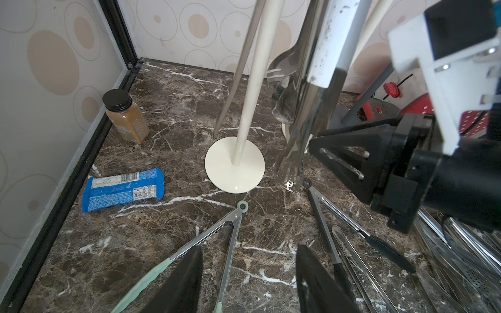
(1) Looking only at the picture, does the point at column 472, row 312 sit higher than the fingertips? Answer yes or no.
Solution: no
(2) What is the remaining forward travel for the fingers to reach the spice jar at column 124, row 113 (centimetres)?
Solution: 25.8
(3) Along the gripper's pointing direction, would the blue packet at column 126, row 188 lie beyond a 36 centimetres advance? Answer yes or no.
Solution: no
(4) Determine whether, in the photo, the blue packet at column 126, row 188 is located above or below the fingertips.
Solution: above
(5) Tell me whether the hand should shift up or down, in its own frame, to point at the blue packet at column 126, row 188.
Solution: down
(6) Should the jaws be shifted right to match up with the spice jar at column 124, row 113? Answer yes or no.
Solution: no
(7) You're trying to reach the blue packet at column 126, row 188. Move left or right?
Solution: left
